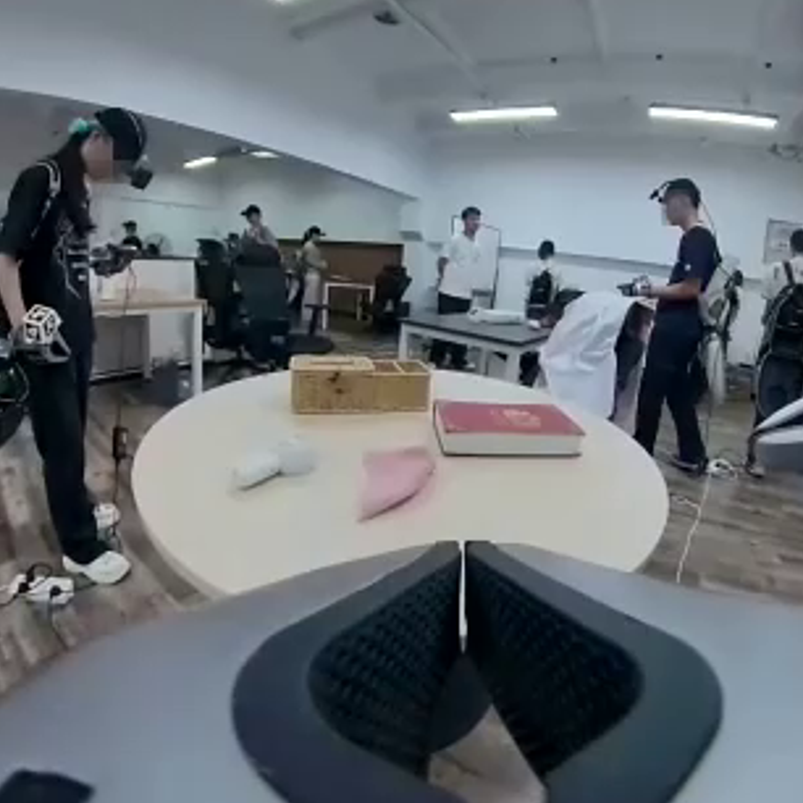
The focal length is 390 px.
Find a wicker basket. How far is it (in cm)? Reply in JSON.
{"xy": [331, 384], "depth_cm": 82.5}
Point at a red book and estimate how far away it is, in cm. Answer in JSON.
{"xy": [471, 426], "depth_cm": 72.5}
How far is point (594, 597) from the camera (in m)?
0.073
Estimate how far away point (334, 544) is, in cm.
43.8
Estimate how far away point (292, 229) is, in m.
5.930
